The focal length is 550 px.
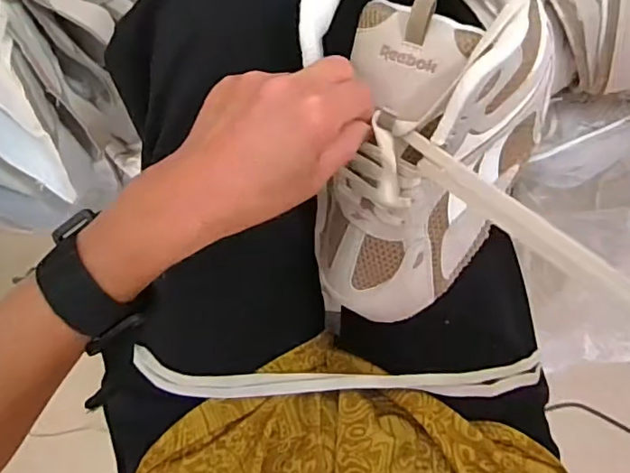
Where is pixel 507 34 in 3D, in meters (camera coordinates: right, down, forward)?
(0.094, -0.099, 0.271)

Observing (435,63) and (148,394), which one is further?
(148,394)

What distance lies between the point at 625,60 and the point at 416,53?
330 mm

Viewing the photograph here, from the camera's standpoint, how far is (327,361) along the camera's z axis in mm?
434

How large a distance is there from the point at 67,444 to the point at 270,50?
0.844m

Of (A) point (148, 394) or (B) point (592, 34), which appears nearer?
(A) point (148, 394)

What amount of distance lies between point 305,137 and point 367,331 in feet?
0.717

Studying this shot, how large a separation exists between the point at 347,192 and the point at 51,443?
81.0cm

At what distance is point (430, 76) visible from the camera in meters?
0.296

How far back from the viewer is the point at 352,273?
364 millimetres

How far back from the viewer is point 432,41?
293mm

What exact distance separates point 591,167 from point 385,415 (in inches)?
15.64

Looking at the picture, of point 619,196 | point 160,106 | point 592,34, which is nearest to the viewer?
point 160,106

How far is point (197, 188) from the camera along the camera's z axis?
0.256 meters

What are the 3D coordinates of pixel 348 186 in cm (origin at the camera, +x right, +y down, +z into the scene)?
(2.1, -3.2, 34.9)

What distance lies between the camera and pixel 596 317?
636 mm

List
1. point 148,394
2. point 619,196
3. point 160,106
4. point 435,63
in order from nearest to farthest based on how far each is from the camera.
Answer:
point 435,63
point 160,106
point 148,394
point 619,196

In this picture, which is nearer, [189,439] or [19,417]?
[19,417]

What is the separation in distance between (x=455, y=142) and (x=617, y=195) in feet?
1.544

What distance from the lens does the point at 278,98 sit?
265 mm

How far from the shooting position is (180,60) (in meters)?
0.321

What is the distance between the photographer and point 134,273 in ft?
0.824

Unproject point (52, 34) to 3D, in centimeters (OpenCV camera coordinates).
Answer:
(-24.0, -18.5, 50.7)
